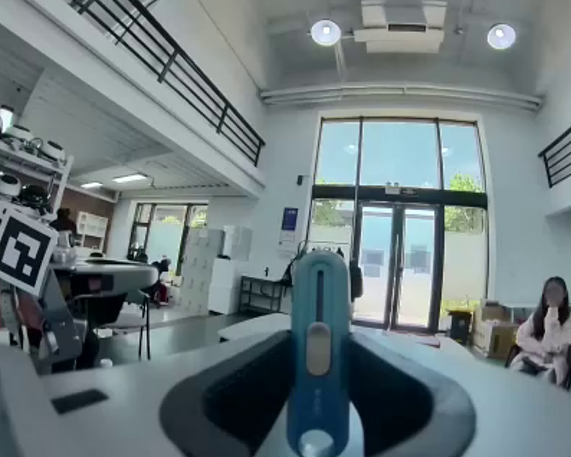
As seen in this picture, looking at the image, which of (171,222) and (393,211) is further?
(171,222)

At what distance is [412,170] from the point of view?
141.60 inches

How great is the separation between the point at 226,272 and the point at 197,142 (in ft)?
6.997

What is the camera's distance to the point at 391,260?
347.9cm

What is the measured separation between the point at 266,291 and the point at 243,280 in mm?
458

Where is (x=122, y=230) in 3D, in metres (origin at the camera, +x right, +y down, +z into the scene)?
(-4.996, 0.053, 6.092)

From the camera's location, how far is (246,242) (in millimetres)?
4179

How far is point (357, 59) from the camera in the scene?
3.839 m

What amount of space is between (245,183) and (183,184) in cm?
194.1

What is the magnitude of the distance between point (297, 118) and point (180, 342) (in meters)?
4.490

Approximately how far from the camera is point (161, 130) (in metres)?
2.509

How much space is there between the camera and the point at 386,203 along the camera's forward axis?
3684 millimetres

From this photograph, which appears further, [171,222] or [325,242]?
[171,222]

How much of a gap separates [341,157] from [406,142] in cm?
135.8

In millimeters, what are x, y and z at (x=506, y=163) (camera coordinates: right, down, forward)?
(3968, -1250, 2636)

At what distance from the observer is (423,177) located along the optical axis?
11.436 ft

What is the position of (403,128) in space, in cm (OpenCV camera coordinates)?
(235.6, -209.6, 380.3)

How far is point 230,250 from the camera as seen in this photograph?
13.079 ft

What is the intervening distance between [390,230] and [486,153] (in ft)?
7.916

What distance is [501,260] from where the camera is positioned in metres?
2.491
